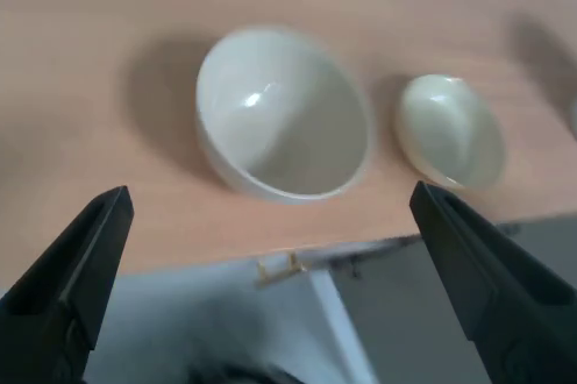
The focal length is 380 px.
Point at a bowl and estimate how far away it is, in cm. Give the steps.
Location: (449, 137)
Opposite edges: (406, 88), (494, 182)
Apparent size = sqrt((494 - 406)**2 + (182 - 88)**2) = 129 px
Actual size ~ 14.2 cm
Depth = focal length * actual size / apparent size = 380 * 14.2 / 129 = 41.8 cm
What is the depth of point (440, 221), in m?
0.108
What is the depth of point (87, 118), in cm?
29.4
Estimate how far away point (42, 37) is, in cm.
30.8
